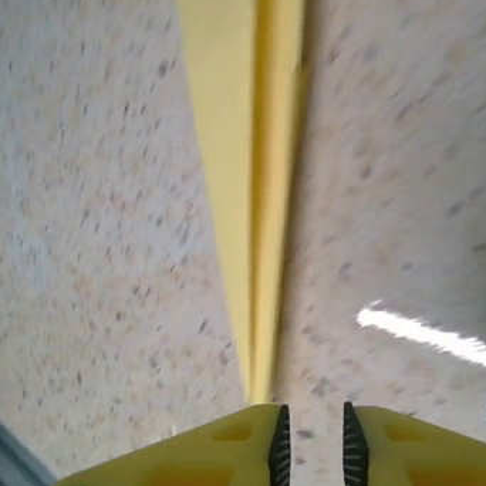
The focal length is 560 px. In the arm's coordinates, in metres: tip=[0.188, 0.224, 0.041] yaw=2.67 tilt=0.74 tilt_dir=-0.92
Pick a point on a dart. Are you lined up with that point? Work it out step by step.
Dart: at (243, 93)
Going straight down, the gripper lands at: (423, 364)
Error right in the picture ≈ -0.052 m
Error up in the picture ≈ 0.060 m
Picture right, in the arm's axes = (cos(yaw), sin(yaw)) = (cos(2.67), sin(2.67)) = (-0.891, 0.454)
Picture up, in the arm's axes = (-sin(yaw), cos(yaw)) = (-0.454, -0.891)
Move = error right × picture right + error up × picture up = -0.052 × (-0.891, 0.454) + 0.060 × (-0.454, -0.891) = (0.019, -0.077) m
Goal = tip + move = (0.188, 0.224) + (0.019, -0.077) = (0.207, 0.147) m
Length of the move = √(0.019² + (-0.077)²) = 0.079 m
Lined up (within 0.02 m)? 0.079 ≥ 0.02, so no
